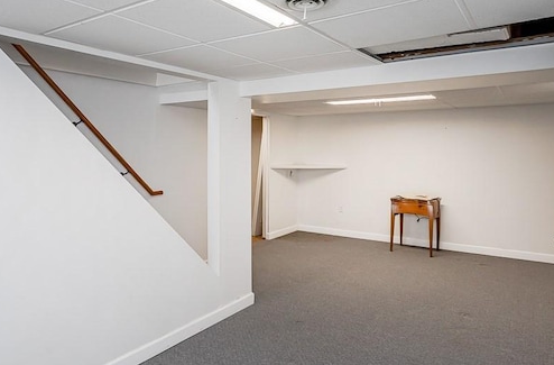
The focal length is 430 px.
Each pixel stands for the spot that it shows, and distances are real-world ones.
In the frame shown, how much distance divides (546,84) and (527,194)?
2.01 metres

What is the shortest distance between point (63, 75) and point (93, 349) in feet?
7.39

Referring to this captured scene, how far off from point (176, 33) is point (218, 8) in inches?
18.8

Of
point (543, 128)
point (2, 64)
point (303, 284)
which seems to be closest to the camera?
point (2, 64)

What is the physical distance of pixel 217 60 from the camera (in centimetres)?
300

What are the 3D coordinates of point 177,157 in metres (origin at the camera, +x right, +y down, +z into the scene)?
(-1.11, -0.27, 4.80)

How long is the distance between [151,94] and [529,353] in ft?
13.0

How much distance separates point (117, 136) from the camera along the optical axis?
4079 millimetres

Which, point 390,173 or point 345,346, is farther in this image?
point 390,173

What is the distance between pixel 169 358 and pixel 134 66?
2.15 m

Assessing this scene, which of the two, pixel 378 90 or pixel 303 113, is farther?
pixel 303 113

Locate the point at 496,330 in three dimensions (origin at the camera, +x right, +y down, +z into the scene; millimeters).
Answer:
(1759, 1192, 3497)

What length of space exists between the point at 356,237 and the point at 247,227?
3.46m

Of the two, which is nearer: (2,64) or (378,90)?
(2,64)

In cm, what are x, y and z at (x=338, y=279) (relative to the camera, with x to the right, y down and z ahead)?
(69, 109, 486)

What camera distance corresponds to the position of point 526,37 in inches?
105

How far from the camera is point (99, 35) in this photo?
235 centimetres

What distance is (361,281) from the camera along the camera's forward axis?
479cm

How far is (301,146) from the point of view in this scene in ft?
24.8

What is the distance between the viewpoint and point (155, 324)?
10.0 feet

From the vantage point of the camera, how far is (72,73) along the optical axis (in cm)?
365

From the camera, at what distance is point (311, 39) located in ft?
8.20

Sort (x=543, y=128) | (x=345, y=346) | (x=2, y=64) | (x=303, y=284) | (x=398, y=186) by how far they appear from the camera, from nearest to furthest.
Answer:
(x=2, y=64), (x=345, y=346), (x=303, y=284), (x=543, y=128), (x=398, y=186)
